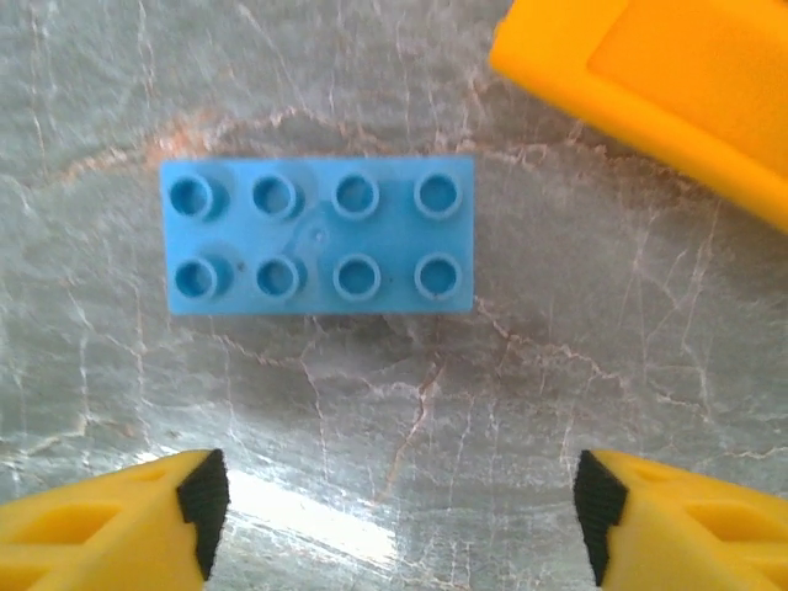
What width must the gripper clear to close on the blue lego seen at (297, 234)? Answer: about 0.031m
How far off is the blue lego seen at (297, 234) from whoever took this picture? Answer: about 0.096m
How long is the blue lego seen at (297, 234) from one end to the other? Answer: about 0.061m
